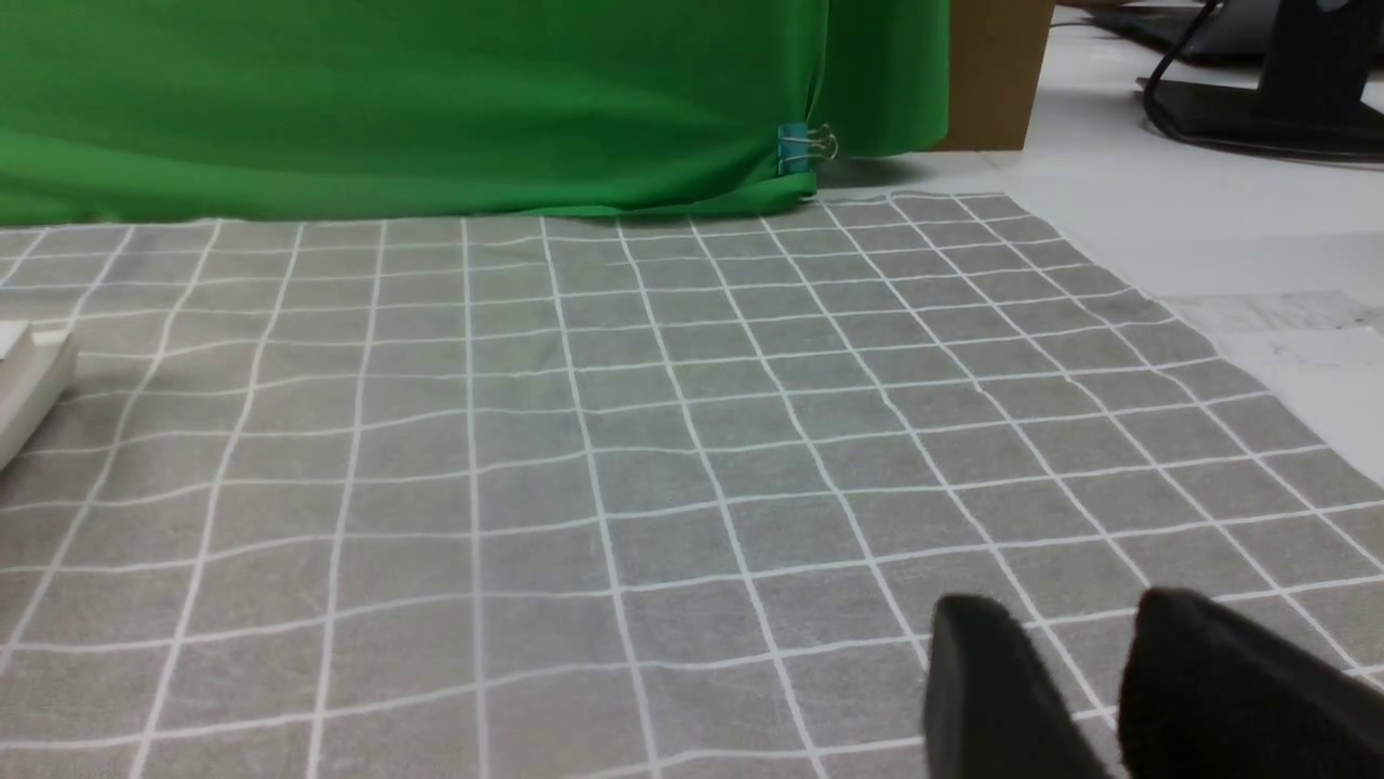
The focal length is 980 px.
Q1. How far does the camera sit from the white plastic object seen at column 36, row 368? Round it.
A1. Depth: 38 centimetres.

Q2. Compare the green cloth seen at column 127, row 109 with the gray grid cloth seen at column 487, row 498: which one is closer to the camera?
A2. The nearer one is the gray grid cloth.

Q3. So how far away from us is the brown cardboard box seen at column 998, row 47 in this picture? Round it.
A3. It's roughly 67 centimetres from the lens.

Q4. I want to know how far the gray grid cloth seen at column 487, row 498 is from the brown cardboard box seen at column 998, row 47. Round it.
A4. Looks like 50 centimetres.

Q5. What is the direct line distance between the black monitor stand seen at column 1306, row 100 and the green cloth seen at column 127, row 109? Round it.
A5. About 77 centimetres apart.

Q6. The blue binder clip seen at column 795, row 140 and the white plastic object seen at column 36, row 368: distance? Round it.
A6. 40 centimetres

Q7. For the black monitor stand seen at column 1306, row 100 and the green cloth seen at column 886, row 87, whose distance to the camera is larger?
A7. The black monitor stand is deeper.

